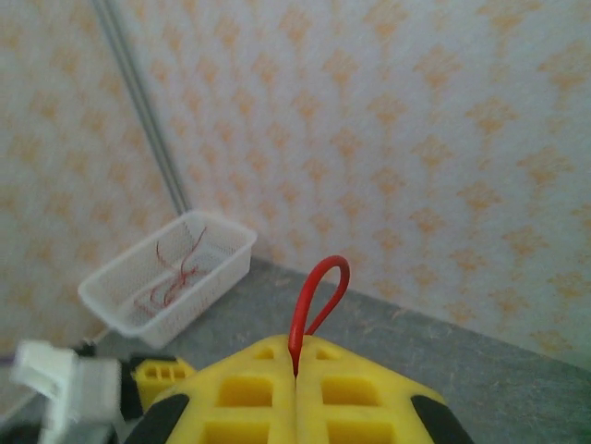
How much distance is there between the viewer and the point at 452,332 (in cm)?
67.3

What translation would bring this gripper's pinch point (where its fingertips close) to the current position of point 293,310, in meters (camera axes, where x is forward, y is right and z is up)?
(0.696, -0.014, -0.164)

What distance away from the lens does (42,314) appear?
0.75 meters

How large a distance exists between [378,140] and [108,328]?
0.72m

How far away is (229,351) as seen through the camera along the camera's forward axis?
2.348ft

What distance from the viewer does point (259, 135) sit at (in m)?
0.71

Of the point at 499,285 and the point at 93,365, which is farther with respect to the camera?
the point at 499,285

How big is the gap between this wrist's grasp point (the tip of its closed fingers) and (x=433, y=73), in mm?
476

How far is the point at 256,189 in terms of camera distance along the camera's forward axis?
80.1 centimetres

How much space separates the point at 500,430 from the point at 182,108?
0.82 metres

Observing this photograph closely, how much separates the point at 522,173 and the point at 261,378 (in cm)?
51.8

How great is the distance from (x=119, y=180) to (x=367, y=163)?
1.901 feet

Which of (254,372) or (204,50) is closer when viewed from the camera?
(254,372)

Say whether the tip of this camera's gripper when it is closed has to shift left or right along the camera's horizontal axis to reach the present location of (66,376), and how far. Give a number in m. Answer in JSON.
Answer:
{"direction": "left", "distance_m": 0.136}

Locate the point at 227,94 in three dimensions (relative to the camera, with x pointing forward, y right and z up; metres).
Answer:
(0.694, -0.138, 0.239)

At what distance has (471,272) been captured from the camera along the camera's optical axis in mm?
607

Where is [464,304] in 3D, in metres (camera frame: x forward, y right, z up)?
(0.652, 0.299, -0.156)

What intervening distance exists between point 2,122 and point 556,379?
3.379 ft

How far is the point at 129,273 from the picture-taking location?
2.836 ft

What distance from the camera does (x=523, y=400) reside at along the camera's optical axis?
1.820 ft

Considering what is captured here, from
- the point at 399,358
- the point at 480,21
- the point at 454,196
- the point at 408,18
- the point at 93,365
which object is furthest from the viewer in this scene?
the point at 399,358

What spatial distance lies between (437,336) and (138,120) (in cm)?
79.5

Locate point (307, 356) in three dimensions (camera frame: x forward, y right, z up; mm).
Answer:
(79, 2, -30)

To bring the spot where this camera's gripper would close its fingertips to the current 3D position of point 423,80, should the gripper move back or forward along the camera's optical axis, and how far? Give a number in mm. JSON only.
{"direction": "forward", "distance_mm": 392}

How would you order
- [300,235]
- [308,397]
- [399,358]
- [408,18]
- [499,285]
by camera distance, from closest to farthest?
[308,397]
[408,18]
[499,285]
[399,358]
[300,235]

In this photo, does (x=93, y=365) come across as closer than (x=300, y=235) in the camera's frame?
Yes

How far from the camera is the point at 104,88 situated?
76.2cm
